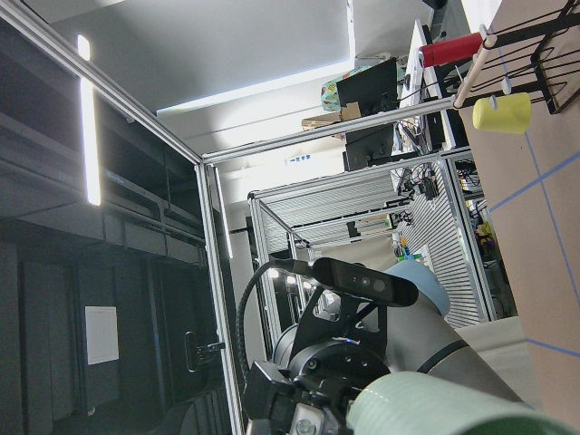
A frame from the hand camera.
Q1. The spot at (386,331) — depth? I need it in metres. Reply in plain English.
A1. Seen from the camera, the spot at (386,331) lies at a depth of 0.342 m.

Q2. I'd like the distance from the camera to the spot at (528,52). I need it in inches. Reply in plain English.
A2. From the lens, the spot at (528,52) is about 34.3 in away.

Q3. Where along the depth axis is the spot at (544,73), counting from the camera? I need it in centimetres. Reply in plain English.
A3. The spot at (544,73) has a depth from the camera of 82.6 cm.

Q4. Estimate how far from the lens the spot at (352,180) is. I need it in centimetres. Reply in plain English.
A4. Looking through the camera, the spot at (352,180) is about 252.2 cm away.

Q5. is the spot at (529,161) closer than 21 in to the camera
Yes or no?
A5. no

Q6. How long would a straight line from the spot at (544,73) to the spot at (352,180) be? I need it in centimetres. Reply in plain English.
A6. Measured in 3D, the distance from the spot at (544,73) to the spot at (352,180) is 170.3 cm.

